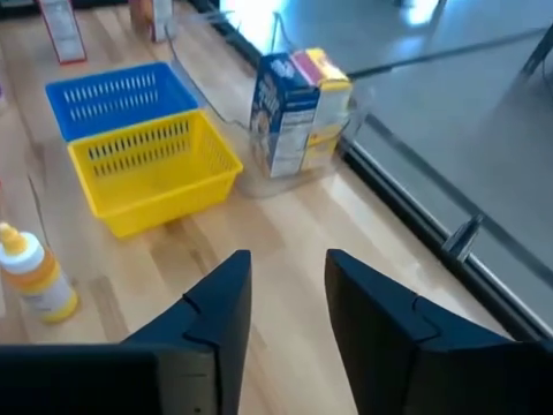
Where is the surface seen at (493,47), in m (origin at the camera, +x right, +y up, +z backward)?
(1.617, 1.190, -2.843)

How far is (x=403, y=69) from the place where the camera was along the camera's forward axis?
2.469 metres

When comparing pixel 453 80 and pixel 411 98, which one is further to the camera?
pixel 453 80

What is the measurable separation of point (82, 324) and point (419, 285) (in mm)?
328

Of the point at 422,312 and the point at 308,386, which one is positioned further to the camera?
the point at 308,386

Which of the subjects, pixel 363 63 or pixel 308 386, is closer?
pixel 308 386

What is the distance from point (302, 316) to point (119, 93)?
366mm

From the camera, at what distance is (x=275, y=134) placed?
0.405m

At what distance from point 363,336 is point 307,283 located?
0.303 m

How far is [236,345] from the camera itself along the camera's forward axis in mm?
76

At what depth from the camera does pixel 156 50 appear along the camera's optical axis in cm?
62.2

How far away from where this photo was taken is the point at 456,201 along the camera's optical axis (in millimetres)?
1735

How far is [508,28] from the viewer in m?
3.116

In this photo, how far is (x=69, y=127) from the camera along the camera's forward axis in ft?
1.513

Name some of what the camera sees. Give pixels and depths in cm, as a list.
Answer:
- yellow tray [153,171]: 43.9 cm

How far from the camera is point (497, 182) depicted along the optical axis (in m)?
1.858

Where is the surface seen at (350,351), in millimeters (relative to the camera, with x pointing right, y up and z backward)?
(17, -33, -87)

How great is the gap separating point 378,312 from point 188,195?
1.050 feet
